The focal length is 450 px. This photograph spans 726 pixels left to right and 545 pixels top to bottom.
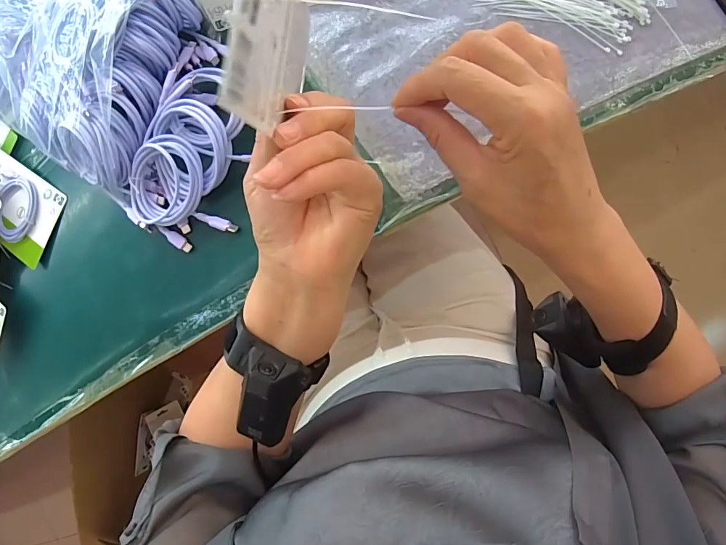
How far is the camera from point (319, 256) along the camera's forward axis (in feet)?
0.825

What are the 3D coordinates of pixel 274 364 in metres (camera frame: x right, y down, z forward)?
(-0.050, 0.052, 0.245)

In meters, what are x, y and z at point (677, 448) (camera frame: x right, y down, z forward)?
(0.217, 0.107, 0.227)

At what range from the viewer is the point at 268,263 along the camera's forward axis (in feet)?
0.874

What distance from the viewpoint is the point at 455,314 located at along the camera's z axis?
46.8 cm

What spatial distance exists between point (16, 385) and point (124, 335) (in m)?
0.231

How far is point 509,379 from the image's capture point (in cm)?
39.0

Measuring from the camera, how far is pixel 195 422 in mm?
324

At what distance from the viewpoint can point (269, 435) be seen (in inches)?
10.51

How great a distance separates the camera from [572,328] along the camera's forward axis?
281mm

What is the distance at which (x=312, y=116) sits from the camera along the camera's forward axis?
22.4 cm

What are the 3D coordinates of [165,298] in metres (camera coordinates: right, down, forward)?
(-0.192, 0.023, 0.406)

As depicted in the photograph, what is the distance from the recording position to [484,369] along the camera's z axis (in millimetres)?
393

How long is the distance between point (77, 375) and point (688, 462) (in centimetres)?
59.1
